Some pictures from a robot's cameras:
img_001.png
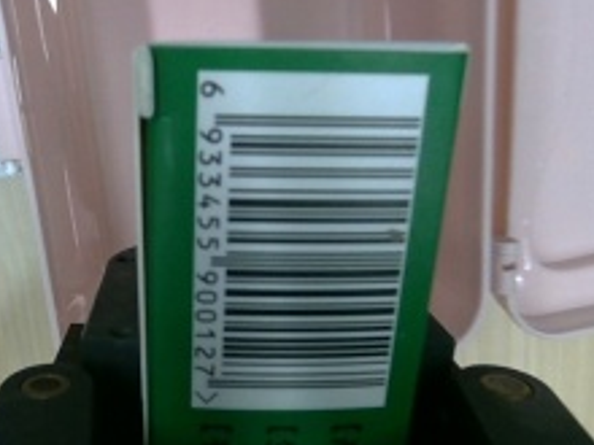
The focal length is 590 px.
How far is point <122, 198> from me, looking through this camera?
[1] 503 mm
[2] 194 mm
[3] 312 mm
[3]
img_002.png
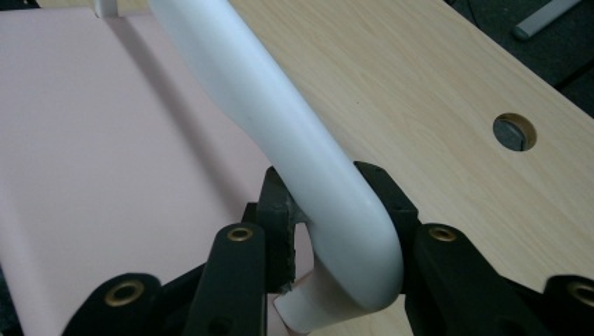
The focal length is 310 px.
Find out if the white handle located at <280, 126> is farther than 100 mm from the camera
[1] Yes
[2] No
[2]
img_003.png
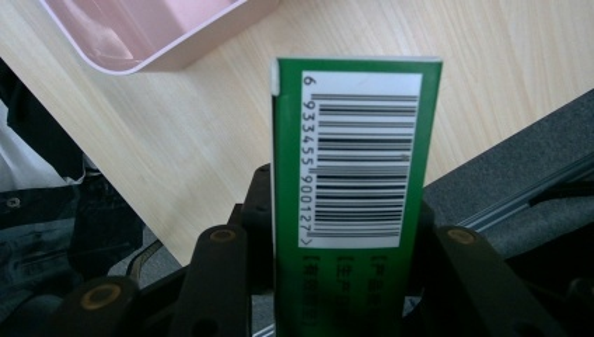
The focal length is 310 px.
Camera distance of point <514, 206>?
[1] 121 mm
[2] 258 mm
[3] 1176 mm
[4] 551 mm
[3]
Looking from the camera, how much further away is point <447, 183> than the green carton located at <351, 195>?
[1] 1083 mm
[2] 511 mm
[1]
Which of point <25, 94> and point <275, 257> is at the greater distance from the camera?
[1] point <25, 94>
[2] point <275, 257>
[1]
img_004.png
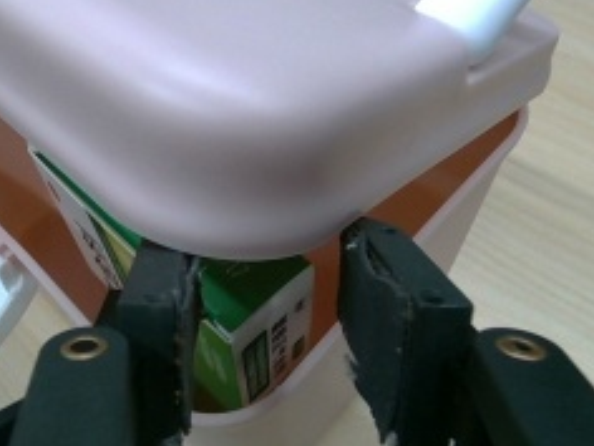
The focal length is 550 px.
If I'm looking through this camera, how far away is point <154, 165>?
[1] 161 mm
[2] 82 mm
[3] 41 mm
[2]
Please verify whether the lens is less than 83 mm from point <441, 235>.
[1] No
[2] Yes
[1]
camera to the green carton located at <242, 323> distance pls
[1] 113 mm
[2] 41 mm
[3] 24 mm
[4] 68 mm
[1]
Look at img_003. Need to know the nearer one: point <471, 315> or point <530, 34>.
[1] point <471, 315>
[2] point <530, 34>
[1]
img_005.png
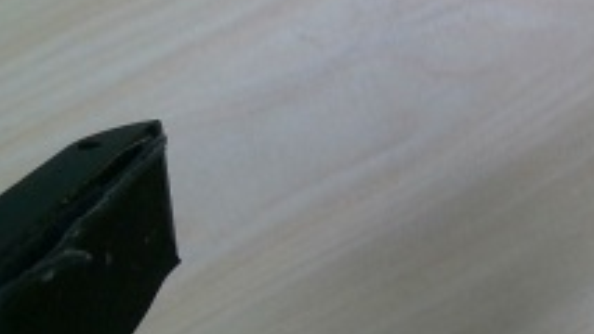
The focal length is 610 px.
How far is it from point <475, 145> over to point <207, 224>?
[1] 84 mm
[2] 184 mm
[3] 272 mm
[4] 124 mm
[1]
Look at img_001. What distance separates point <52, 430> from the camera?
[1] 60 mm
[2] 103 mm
[1]
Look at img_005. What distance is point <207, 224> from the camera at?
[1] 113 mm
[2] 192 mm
[2]
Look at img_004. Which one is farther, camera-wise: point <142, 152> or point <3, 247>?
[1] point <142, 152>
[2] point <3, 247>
[2]
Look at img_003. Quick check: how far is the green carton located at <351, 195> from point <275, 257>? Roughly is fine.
23 mm.
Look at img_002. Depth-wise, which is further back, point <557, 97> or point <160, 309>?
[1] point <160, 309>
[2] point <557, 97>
[2]
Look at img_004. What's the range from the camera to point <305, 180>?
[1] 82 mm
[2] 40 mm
[1]
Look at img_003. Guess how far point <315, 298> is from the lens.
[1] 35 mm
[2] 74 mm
[2]
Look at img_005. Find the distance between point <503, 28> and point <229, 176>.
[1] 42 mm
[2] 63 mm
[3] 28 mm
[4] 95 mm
[4]
